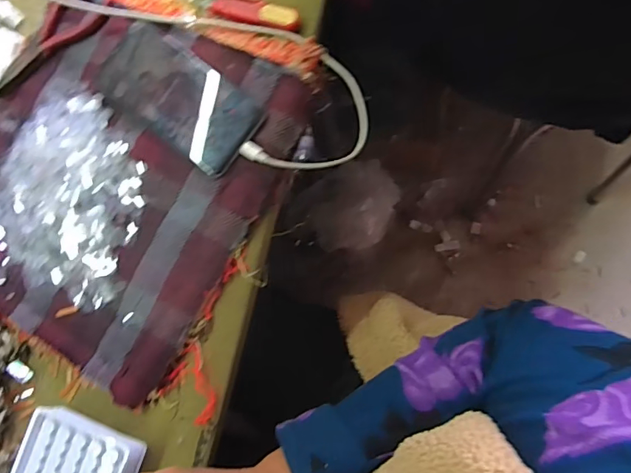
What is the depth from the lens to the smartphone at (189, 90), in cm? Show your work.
Opposite edges: (115, 48), (244, 143)
True size parallel to the image plane ≈ 14.3 cm
Apparent size = √((244 - 115)² + (143 - 48)²) = 160 px
Focal length ≈ 480 px
Depth = focal length · true size / apparent size = 480 · 14.3 / 160 = 42.9 cm
